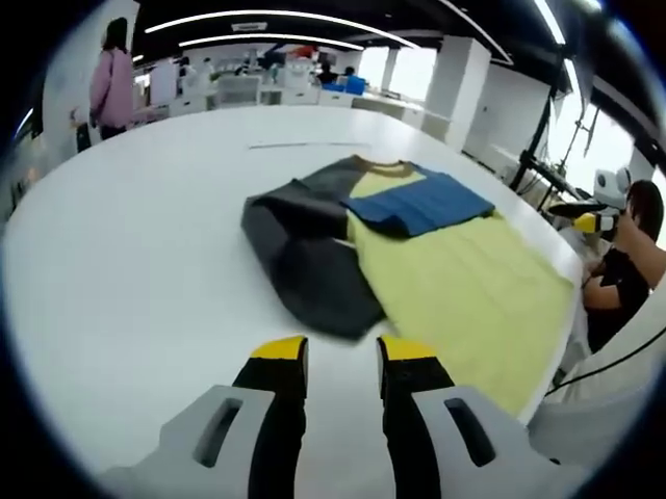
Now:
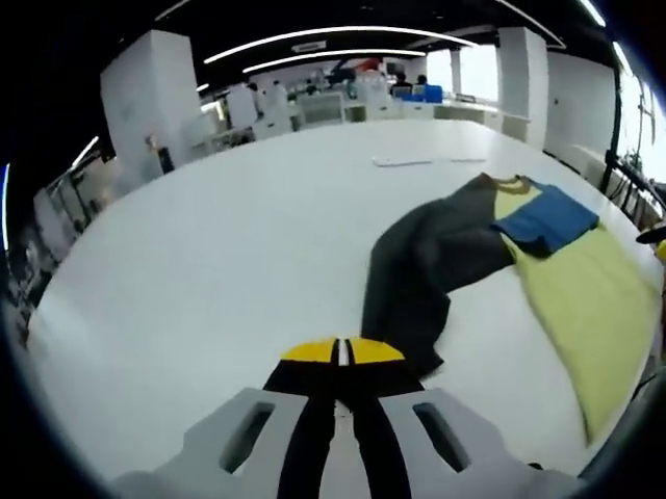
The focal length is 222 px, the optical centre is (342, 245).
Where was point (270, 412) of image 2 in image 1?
on the gripper
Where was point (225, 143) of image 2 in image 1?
[142, 121]
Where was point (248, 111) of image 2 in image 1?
[168, 88]
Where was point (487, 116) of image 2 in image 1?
[408, 113]
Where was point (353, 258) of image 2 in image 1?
[187, 232]
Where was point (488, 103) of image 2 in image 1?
[412, 101]
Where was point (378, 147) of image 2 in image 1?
[264, 129]
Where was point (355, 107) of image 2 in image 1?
[273, 91]
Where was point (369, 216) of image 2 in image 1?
[217, 193]
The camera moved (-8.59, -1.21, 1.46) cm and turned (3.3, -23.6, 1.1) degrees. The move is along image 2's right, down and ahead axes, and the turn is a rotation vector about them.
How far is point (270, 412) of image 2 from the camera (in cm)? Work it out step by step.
Same point in image 1: it moves with the camera, so can't triangulate
Estimated depth ≈ 5.4 cm
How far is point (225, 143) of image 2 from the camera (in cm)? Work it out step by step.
Same point in image 1: (142, 121)
Lens distortion: too large to triangulate
Estimated depth ≈ 198.2 cm
